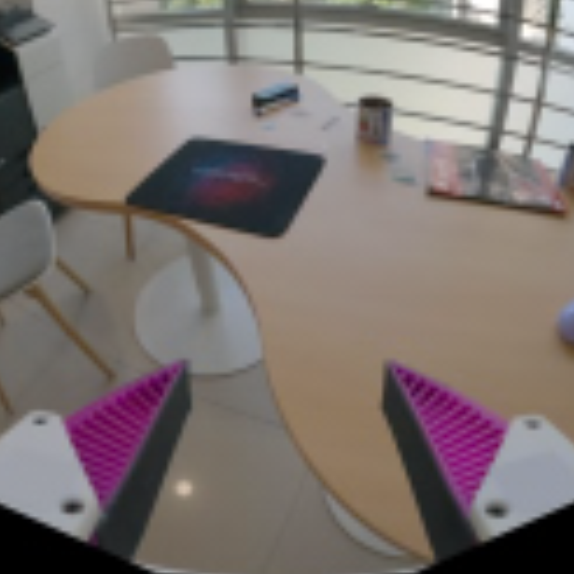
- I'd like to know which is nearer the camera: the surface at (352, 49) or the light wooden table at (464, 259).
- The light wooden table at (464, 259).
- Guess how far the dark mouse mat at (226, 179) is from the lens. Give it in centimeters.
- 69.8 cm.
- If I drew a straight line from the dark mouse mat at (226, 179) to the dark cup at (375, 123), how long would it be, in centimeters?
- 31.1 cm.
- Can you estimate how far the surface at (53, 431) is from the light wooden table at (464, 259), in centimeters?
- 55.6 cm.
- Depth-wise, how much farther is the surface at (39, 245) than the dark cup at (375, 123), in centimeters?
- 31.1 cm.
